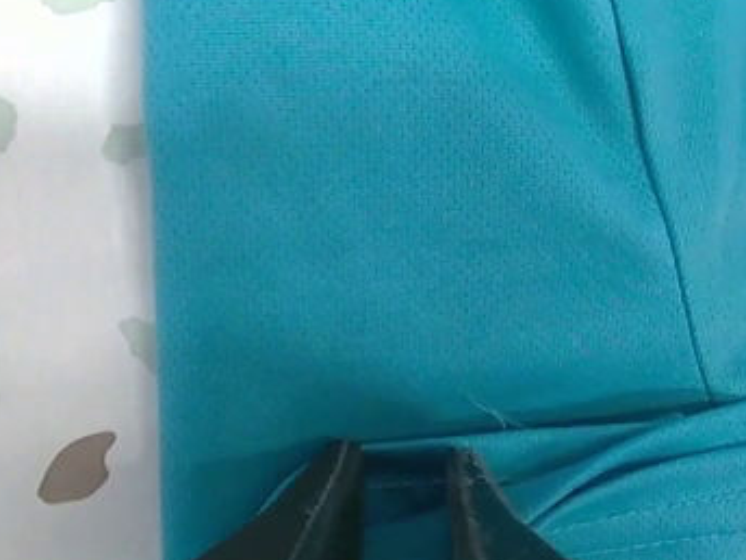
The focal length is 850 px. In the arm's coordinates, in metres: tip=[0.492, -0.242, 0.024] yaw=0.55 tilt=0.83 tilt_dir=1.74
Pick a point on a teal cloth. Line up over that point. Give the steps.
Teal cloth: at (580, 118)
Spot straight below the gripper: (398, 459)
Gap right in the image ≈ 0.031 m
Gap up in the image ≈ 0.061 m
Image right, in the arm's axes = (cos(yaw), sin(yaw)) = (cos(0.55), sin(0.55)) = (0.853, 0.523)
Image up, in the arm's axes = (-sin(yaw), cos(yaw)) = (-0.523, 0.853)
Move = gap right × image right + gap up × image up = 0.031 × (0.853, 0.523) + 0.061 × (-0.523, 0.853) = (-0.005, 0.068) m
Target = tip + move = (0.492, -0.242) + (-0.005, 0.068) = (0.487, -0.174) m
Distance to move = √((-0.005)² + 0.068²) = 0.068 m
Lined up before the move (within 0.02 m)? 0.068 ≥ 0.02, so no
